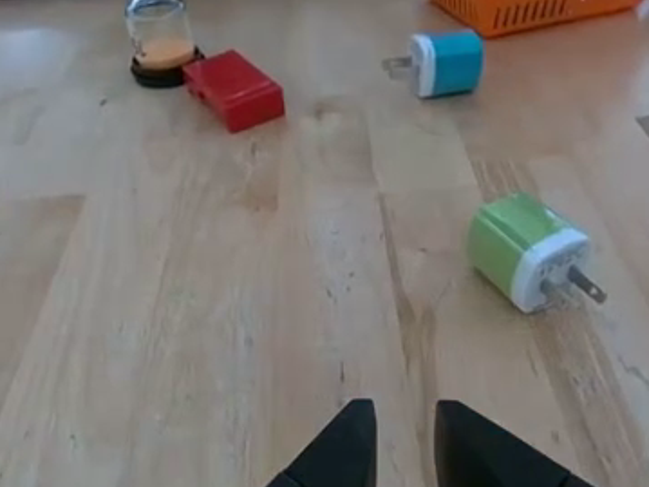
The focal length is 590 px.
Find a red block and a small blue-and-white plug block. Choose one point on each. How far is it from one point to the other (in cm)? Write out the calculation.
Red block: at (226, 82), depth ≈ 31.8 cm
Small blue-and-white plug block: at (440, 66), depth ≈ 31.0 cm
Difference across the image ≈ 11.5 cm
Depth difference = 31.8 − 31.0 = 0.8 cm
Straight-line distance = √(difference across the image² + depth difference²) = √(11.5² + 0.8²) = 11.5 cm
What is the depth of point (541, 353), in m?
0.204
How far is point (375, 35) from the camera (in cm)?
38.8
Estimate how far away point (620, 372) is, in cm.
19.7
